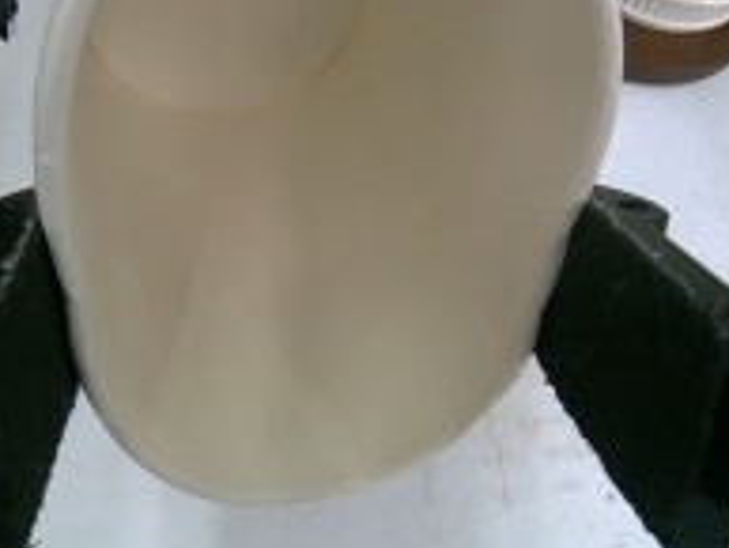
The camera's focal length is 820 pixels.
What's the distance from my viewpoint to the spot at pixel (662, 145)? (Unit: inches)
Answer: 12.1 inches.
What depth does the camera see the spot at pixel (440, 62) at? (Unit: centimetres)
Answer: 12.8 centimetres.
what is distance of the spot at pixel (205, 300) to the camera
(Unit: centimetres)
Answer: 12.7 centimetres.
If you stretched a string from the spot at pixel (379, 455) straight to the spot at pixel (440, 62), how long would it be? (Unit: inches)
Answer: 2.3 inches.
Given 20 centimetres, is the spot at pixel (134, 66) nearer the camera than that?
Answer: Yes.
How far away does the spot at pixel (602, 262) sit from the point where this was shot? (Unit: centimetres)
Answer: 10.2 centimetres.
